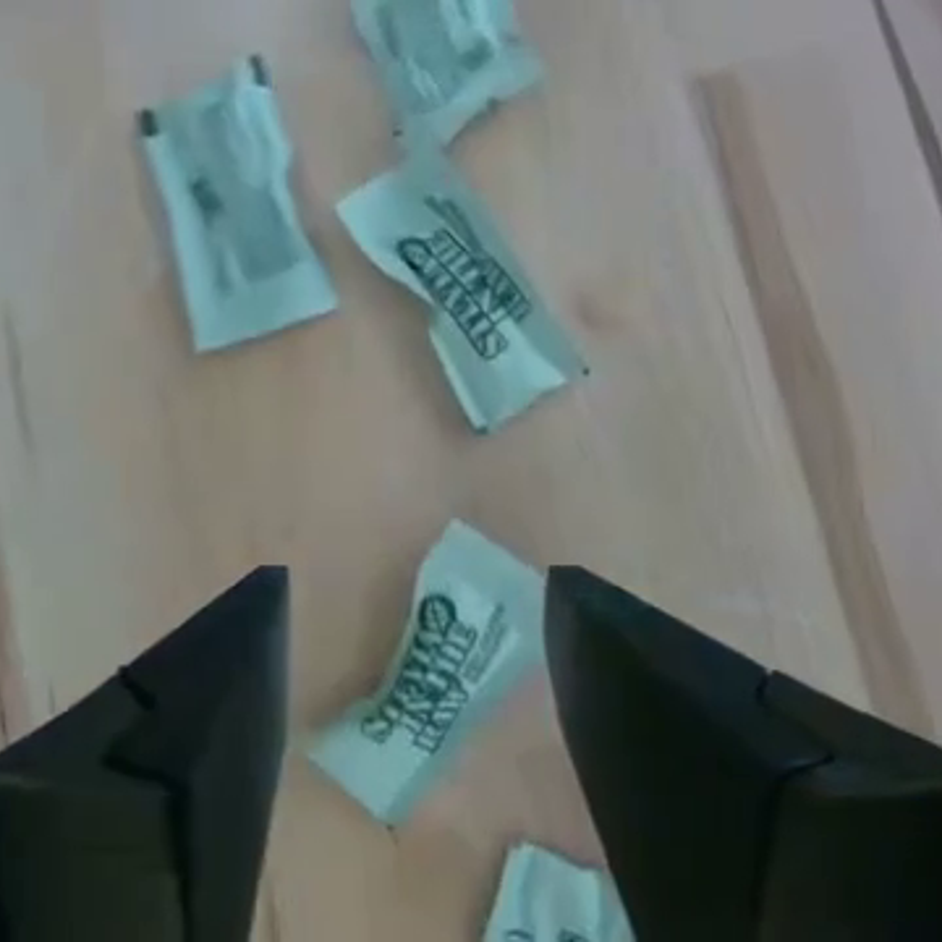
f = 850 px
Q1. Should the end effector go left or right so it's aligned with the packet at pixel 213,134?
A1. Left

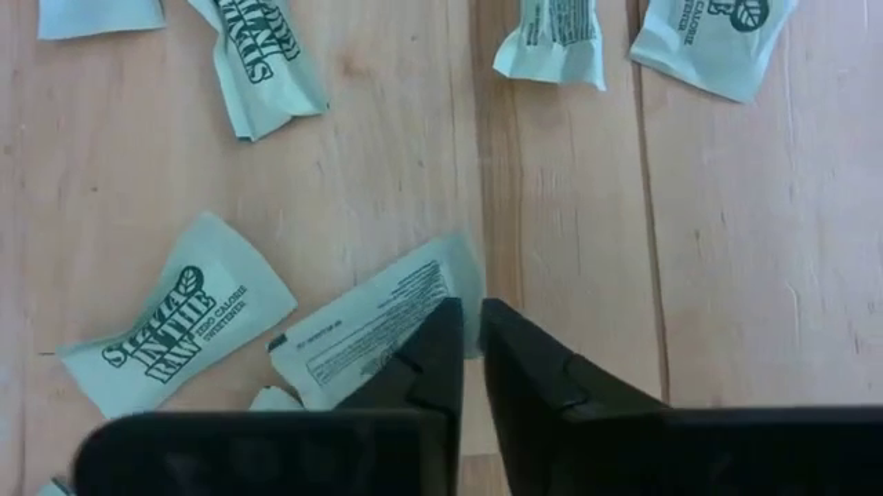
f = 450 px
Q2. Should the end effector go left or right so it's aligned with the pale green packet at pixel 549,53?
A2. Right

